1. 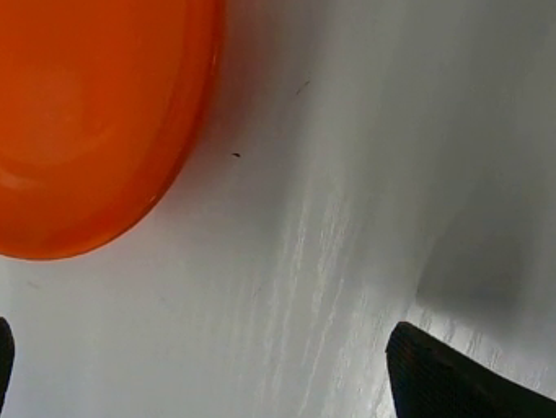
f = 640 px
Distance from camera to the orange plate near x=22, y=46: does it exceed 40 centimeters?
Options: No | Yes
No
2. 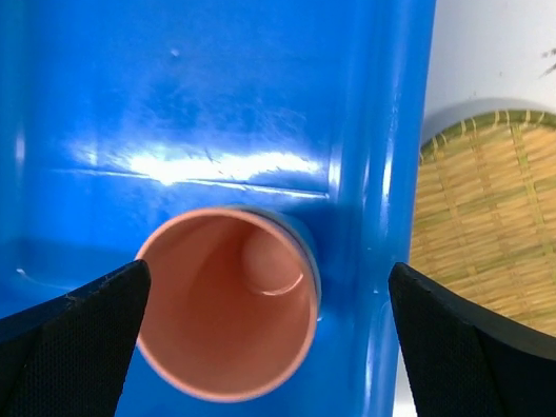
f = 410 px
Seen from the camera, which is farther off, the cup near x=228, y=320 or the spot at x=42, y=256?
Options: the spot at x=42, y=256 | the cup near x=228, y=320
the spot at x=42, y=256
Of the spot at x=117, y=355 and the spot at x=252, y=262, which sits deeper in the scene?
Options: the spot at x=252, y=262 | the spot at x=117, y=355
the spot at x=252, y=262
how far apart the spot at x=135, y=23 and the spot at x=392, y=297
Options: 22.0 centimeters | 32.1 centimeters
32.1 centimeters
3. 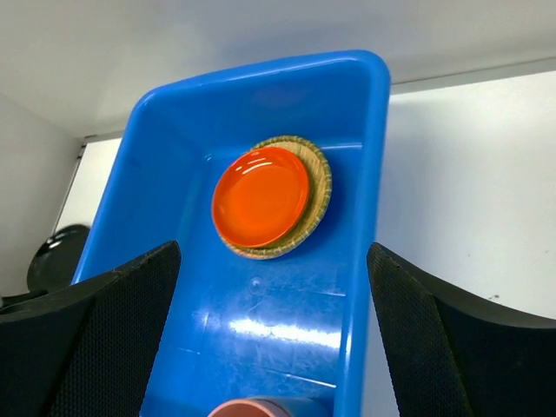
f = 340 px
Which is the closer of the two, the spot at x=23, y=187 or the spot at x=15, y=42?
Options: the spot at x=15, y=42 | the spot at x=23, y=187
the spot at x=15, y=42
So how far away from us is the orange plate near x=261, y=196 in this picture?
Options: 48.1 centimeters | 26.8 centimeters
48.1 centimeters
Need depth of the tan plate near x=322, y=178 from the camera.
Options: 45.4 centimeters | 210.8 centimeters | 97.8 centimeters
45.4 centimeters
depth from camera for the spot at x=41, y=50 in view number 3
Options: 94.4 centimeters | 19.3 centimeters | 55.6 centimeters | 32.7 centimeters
55.6 centimeters
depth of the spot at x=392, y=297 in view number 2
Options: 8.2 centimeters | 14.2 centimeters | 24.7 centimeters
14.2 centimeters
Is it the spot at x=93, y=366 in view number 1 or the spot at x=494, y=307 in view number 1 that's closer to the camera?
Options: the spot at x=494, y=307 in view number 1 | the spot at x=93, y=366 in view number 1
the spot at x=494, y=307 in view number 1
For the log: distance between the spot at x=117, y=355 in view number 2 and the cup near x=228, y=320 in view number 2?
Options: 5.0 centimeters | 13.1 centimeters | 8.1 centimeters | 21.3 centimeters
13.1 centimeters
